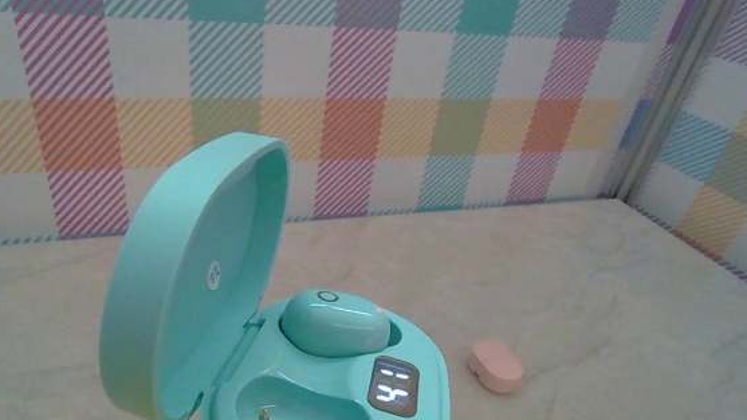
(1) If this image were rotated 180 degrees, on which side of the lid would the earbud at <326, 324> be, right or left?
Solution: left
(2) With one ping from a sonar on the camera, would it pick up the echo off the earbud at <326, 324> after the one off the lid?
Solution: yes
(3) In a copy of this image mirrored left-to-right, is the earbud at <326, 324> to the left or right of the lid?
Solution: left
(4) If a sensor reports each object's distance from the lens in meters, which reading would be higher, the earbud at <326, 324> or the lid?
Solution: the earbud
